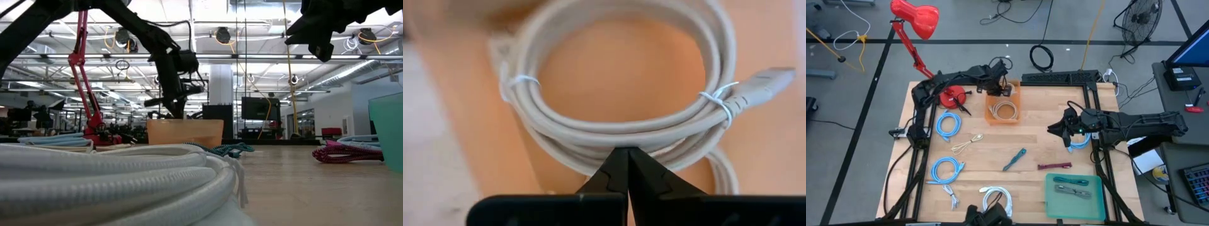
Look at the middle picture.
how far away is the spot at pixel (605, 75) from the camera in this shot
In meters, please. Around 0.165 meters.
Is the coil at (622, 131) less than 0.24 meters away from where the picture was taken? Yes.
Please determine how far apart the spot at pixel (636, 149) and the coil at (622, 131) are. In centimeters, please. Around 1.2 centimeters.
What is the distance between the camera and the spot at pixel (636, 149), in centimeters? Around 9.7 centimeters.
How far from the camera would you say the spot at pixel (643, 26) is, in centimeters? Around 16.6 centimeters.
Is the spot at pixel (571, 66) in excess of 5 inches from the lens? Yes.
